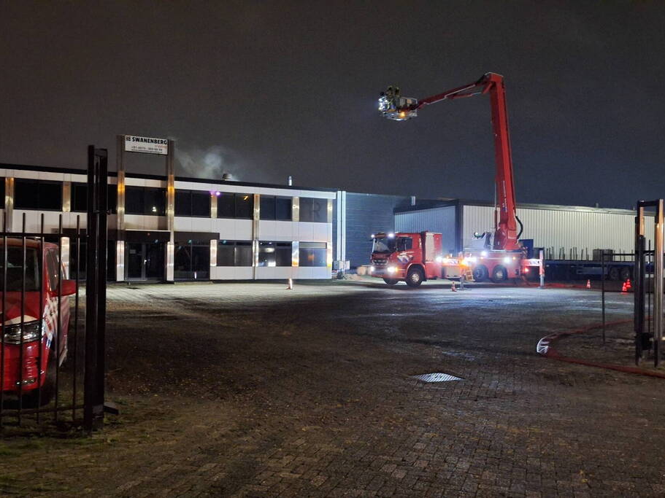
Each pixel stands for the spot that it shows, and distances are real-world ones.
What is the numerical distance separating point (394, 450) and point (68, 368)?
5860mm

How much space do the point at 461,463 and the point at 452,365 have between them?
4396 mm

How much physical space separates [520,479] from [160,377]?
536cm

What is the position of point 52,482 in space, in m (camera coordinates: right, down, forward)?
(-2.09, 1.74, 4.42)

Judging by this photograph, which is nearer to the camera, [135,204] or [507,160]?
[507,160]

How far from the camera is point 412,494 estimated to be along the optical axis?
4228mm

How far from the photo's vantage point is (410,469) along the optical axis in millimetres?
4723

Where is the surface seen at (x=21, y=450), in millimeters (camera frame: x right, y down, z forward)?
(-2668, 1736, 5103)

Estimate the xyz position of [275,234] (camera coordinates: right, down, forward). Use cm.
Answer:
(-371, -95, 3837)

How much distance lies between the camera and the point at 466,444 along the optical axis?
5.39m

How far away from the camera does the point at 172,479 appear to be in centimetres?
453

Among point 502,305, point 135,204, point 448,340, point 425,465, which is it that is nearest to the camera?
point 425,465

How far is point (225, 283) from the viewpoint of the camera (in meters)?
35.7

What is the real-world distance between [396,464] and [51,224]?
3073 cm

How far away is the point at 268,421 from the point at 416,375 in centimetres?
298

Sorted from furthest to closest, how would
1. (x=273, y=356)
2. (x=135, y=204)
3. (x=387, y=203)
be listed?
(x=387, y=203) > (x=135, y=204) > (x=273, y=356)

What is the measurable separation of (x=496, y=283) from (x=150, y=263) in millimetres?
20204

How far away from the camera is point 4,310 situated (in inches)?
228

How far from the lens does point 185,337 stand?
1208 cm

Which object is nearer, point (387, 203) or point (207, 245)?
point (207, 245)

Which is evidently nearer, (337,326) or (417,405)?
(417,405)

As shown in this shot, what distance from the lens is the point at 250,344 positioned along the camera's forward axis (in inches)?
441

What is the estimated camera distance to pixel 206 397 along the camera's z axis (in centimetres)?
718
